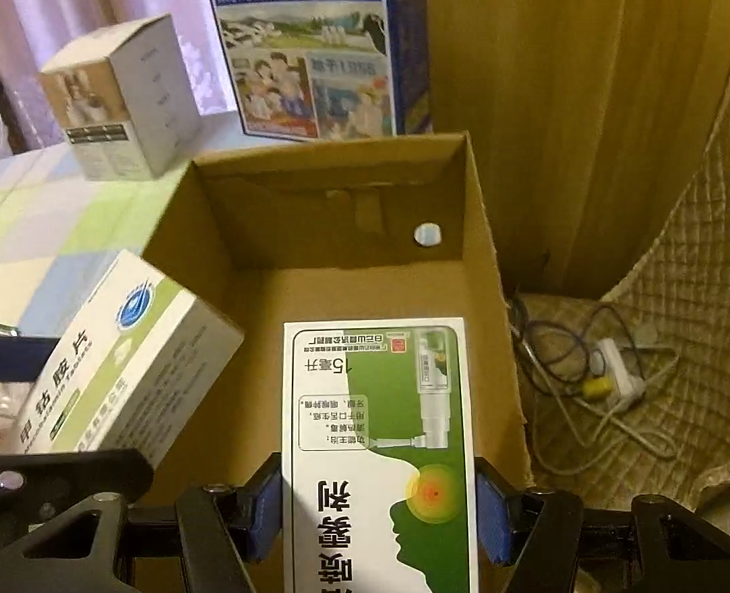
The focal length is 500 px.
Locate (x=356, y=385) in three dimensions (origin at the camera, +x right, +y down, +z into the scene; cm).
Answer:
(-0.2, 2.3, 13.1)

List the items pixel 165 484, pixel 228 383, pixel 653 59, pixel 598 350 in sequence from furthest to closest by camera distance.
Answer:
1. pixel 598 350
2. pixel 653 59
3. pixel 228 383
4. pixel 165 484

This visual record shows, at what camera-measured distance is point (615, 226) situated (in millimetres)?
817

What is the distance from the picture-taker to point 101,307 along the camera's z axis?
168mm

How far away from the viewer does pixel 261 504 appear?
4.09 inches

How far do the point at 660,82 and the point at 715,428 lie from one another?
1.617 ft

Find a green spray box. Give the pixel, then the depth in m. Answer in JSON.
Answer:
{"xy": [379, 459], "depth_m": 0.123}

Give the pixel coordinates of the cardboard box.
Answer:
(480, 232)

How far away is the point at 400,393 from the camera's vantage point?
0.129 metres

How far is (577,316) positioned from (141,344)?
2.491 ft

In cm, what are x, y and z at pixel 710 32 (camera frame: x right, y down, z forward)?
(48.3, -39.4, 52.3)

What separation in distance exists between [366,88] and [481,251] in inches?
11.12

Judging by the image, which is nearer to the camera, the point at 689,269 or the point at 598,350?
the point at 689,269

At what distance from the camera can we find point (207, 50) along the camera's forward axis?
1.398m

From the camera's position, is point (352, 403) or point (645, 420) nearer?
point (352, 403)

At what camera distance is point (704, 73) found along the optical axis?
22.62 inches

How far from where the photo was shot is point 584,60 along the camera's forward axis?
1.954ft

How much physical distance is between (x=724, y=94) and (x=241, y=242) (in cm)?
72.7

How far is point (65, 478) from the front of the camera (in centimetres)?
11.3
